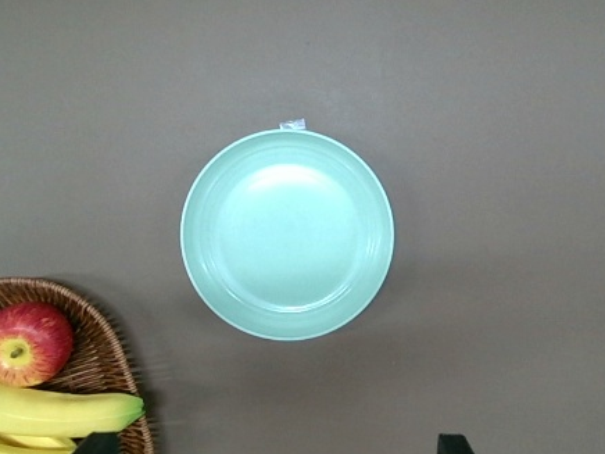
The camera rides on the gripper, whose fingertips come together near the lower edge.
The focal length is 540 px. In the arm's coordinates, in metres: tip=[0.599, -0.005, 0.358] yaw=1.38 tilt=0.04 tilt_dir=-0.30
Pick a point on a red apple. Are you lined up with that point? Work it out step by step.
Red apple: at (24, 343)
Going straight down, the gripper lands at: (305, 258)
Offset right in the picture ≈ -0.243 m
Offset up in the picture ≈ -0.060 m
Picture right, in the arm's axes = (cos(yaw), sin(yaw)) = (cos(1.38), sin(1.38)) = (0.190, 0.982)
Picture up, in the arm's axes = (-sin(yaw), cos(yaw)) = (-0.982, 0.190)
Move = offset right × picture right + offset up × picture up = -0.243 × (0.190, 0.982) + (-0.060) × (-0.982, 0.190) = (0.013, -0.250) m
New position = tip + move = (0.599, -0.005) + (0.013, -0.250) = (0.612, -0.255) m
Length of the move = √(0.013² + (-0.250)²) = 0.250 m
Lined up (within 0.02 m)? 0.250 ≥ 0.02, so no
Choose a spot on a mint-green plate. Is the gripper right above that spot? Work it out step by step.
Mint-green plate: at (289, 238)
Going straight down, the gripper lands at: (305, 258)
Offset right in the picture ≈ -0.015 m
Offset up in the picture ≈ 0.020 m
Picture right, in the arm's axes = (cos(yaw), sin(yaw)) = (cos(1.38), sin(1.38)) = (0.190, 0.982)
Picture up, in the arm's axes = (-sin(yaw), cos(yaw)) = (-0.982, 0.190)
Move = offset right × picture right + offset up × picture up = -0.015 × (0.190, 0.982) + 0.020 × (-0.982, 0.190) = (-0.022, -0.011) m
New position = tip + move = (0.599, -0.005) + (-0.022, -0.011) = (0.577, -0.016) m
Length of the move = √((-0.022)² + (-0.011)²) = 0.025 m
Lined up (within 0.02 m)? 0.025 ≥ 0.02, so no
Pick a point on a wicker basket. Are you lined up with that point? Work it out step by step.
Wicker basket: at (33, 289)
Going straight down, the gripper lands at: (305, 258)
Offset right in the picture ≈ -0.253 m
Offset up in the picture ≈ -0.021 m
Picture right, in the arm's axes = (cos(yaw), sin(yaw)) = (cos(1.38), sin(1.38)) = (0.190, 0.982)
Picture up, in the arm's axes = (-sin(yaw), cos(yaw)) = (-0.982, 0.190)
Move = offset right × picture right + offset up × picture up = -0.253 × (0.190, 0.982) + (-0.021) × (-0.982, 0.190) = (-0.027, -0.252) m
New position = tip + move = (0.599, -0.005) + (-0.027, -0.252) = (0.572, -0.257) m
Length of the move = √((-0.027)² + (-0.252)²) = 0.253 m
Lined up (within 0.02 m)? 0.253 ≥ 0.02, so no
